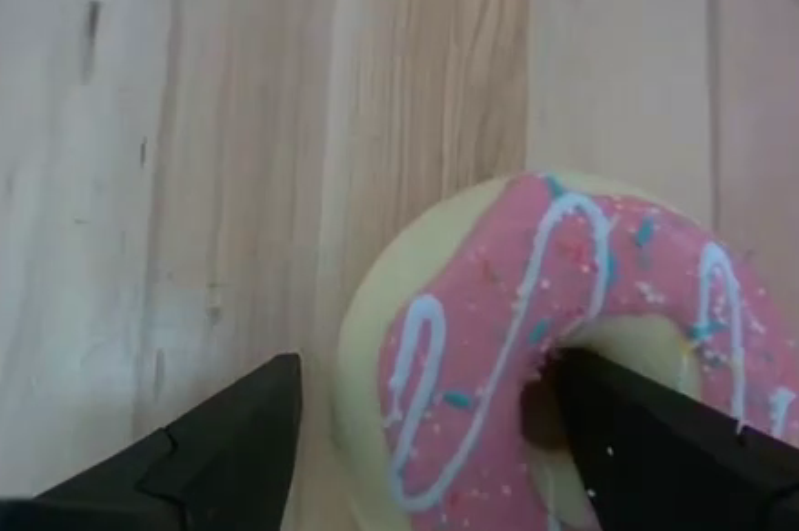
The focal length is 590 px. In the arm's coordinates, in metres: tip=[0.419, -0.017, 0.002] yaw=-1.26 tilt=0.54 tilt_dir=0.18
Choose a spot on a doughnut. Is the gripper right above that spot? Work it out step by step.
Doughnut: at (599, 286)
Where the gripper would land: (439, 376)
Error right in the image: about 0.024 m
Error up in the image: about 0.014 m
Image right, in the arm's axes = (cos(yaw), sin(yaw)) = (cos(-1.26), sin(-1.26)) = (0.306, -0.952)
Image up, in the arm's axes = (-sin(yaw), cos(yaw)) = (0.952, 0.306)
Move = error right * image right + error up * image up = 0.024 * (0.306, -0.952) + 0.014 * (0.952, 0.306) = (0.021, -0.019) m
Target = tip + move = (0.419, -0.017) + (0.021, -0.019) = (0.440, -0.036) m
Distance to move = sqrt(0.021^2 + (-0.019)^2) = 0.028 m
Lined up (within 0.02 m)? 0.028 >= 0.02, so no
